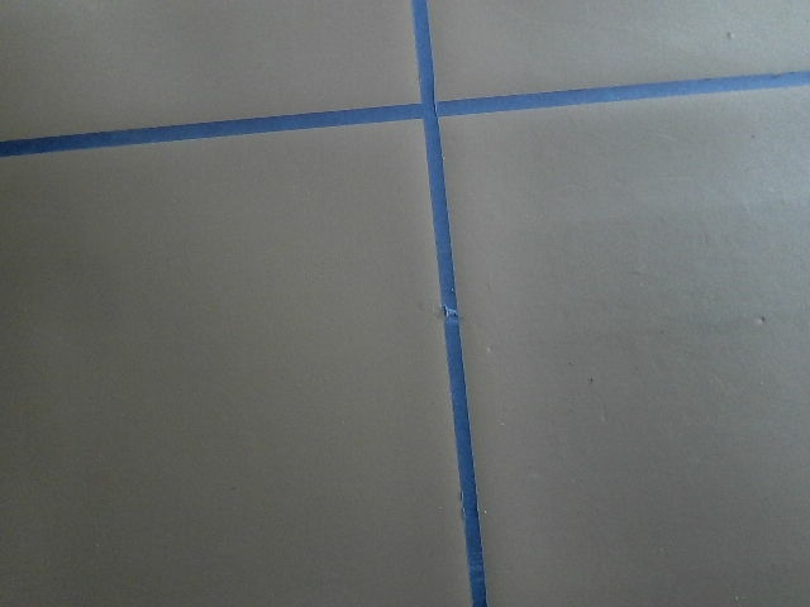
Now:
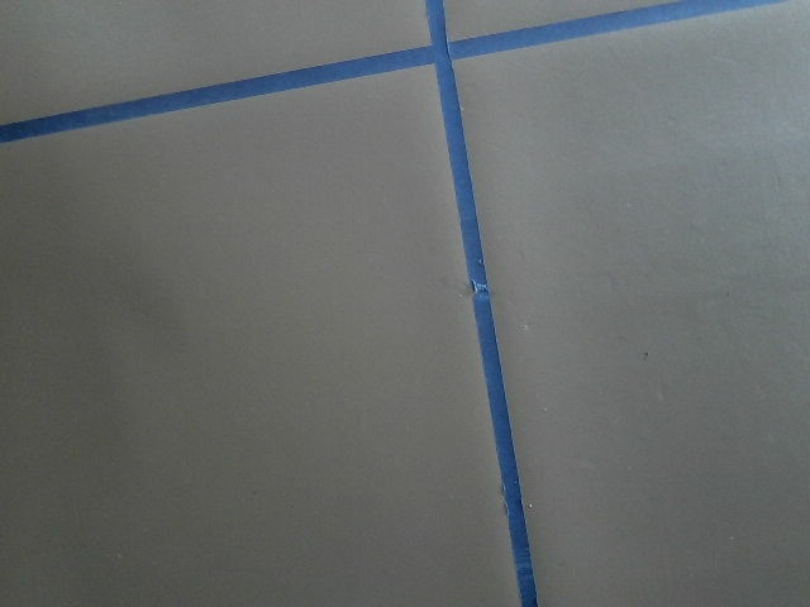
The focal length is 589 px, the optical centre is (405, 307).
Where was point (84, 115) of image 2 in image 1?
[108, 136]
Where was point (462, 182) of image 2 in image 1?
[440, 220]
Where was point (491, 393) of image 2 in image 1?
[455, 407]
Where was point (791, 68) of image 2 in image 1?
[718, 147]
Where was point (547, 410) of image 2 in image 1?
[504, 425]
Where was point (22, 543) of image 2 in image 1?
[3, 527]
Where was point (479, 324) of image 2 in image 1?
[448, 344]
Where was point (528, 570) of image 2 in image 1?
[480, 573]
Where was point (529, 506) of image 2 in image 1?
[484, 512]
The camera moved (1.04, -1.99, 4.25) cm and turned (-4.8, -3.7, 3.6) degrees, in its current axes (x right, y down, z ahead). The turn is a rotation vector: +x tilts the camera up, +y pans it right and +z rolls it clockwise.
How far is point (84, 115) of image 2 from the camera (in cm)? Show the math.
Match in image 1: (108, 136)
Lens distortion: small
Without the rotation = (108, 136) rotated by (4.8, 3.7, -3.6) degrees = (136, 105)
Disparity in x = 136 − 84 = 52 px
Pixels from centre = 136 − 405 = -269 px
Depth = (focal length × move right − pixels from centre × move ahead) / disparity = (589 × 1.04 − (-269) × 4.25) / 52 = (612.56 − (-1143.25)) / 52 = 1755.81 / 52 = 33.8 cm
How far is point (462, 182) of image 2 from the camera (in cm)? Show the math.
Match in image 1: (440, 220)
Lens distortion: small
Without the rotation = (440, 220) rotated by (4.8, 3.7, -3.6) degrees = (472, 165)
Disparity in y = 165 − 182 = -17 px
Pixels from centre = 165 − 307 = -142 px
Depth = (focal length × move down − pixels from centre × move ahead) / disparity = (589 × (-1.99) − (-142) × 4.25) / (-17) = (-1172.11 − (-603.5)) / (-17) = -568.61 / (-17) = 33.4 cm
